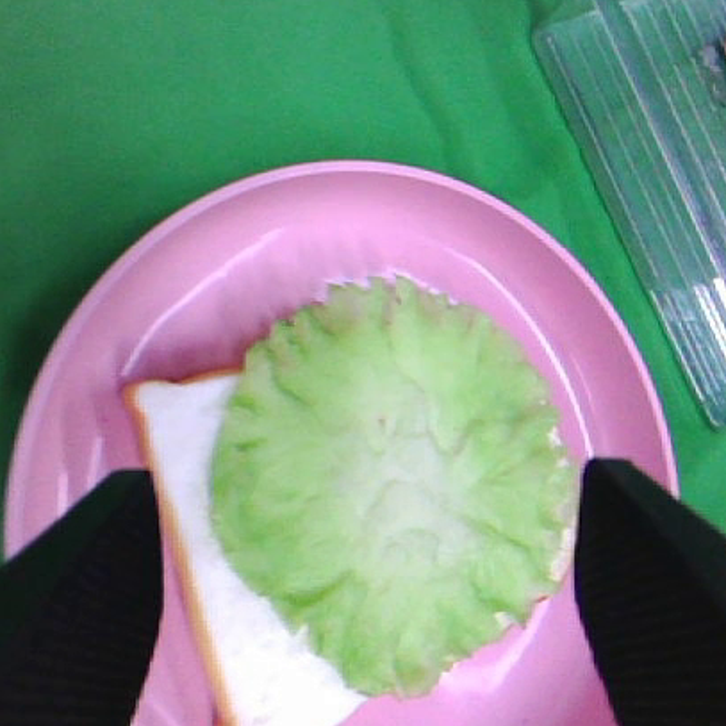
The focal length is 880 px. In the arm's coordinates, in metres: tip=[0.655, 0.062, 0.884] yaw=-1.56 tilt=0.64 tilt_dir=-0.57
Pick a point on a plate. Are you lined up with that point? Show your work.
Plate: at (257, 248)
Where the gripper would land if lowered vertically: (171, 481)
Offset right in the image ~ 0.026 m
Offset up in the image ~ 0.070 m
Image right, in the arm's axes = (cos(yaw), sin(yaw)) = (cos(-1.56), sin(-1.56)) = (0.011, -1.000)
Image up, in the arm's axes = (-sin(yaw), cos(yaw)) = (1.000, 0.011)
Move = offset right * image right + offset up * image up = 0.026 * (0.011, -1.000) + 0.070 * (1.000, 0.011) = (0.070, -0.025) m
Target = tip + move = (0.655, 0.062) + (0.070, -0.025) = (0.725, 0.037) m
Length of the move = sqrt(0.070**2 + (-0.025)**2) = 0.074 m
Lined up (within 0.02 m)? 0.074 >= 0.02, so no
